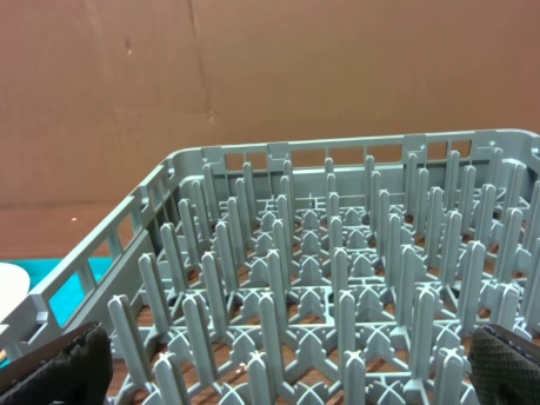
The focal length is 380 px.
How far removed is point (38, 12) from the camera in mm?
552

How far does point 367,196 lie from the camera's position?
1.733 ft

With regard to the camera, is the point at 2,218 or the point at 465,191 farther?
the point at 2,218

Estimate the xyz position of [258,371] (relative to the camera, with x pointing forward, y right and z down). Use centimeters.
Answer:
(21.2, -0.6, 9.4)

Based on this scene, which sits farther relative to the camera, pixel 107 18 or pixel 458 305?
pixel 107 18

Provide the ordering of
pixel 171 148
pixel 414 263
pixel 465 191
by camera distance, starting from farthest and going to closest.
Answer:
pixel 171 148
pixel 465 191
pixel 414 263

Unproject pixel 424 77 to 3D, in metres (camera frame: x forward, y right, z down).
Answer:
(0.538, 0.223, -0.181)

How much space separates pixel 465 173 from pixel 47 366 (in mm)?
500

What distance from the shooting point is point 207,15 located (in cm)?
53.3

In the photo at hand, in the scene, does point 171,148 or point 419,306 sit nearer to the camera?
point 419,306

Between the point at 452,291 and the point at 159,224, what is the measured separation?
333 mm

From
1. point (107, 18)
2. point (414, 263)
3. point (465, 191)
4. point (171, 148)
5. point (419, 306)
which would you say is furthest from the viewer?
point (171, 148)

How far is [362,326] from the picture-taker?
321 mm

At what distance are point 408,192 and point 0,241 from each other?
599mm

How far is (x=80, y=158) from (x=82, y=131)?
48 mm

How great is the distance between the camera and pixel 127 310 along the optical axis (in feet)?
0.925

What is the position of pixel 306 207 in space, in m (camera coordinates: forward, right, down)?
(0.534, 0.052, 0.007)

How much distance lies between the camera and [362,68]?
0.542 meters

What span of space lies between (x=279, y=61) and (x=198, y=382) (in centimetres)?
42.9

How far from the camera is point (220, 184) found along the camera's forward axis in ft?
1.847

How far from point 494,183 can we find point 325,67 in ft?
0.947

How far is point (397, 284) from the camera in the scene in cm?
35.8

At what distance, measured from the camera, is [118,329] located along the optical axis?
28.0cm
